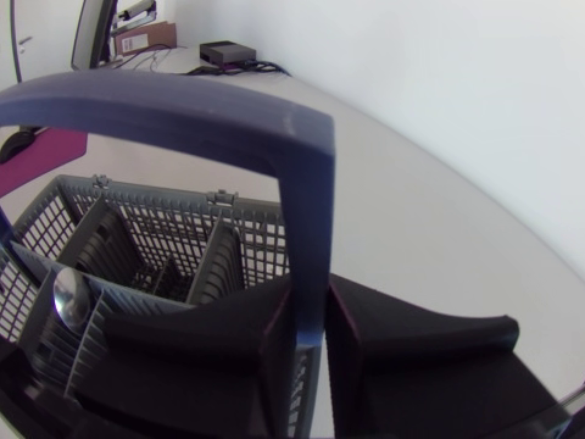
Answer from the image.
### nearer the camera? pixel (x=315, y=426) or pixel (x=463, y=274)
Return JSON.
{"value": "pixel (x=315, y=426)"}

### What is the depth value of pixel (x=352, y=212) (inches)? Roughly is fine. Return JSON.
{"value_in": 13}

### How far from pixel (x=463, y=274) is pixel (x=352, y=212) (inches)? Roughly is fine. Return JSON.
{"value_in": 6}

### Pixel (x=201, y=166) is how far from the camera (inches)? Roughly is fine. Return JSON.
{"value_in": 15}

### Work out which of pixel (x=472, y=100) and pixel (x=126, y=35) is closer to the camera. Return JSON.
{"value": "pixel (x=472, y=100)"}

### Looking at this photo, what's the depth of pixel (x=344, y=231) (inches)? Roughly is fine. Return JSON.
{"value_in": 12}

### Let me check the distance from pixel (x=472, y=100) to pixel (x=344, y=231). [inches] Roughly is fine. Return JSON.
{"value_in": 13}

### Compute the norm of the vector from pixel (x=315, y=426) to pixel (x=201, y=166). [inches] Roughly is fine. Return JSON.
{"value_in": 14}

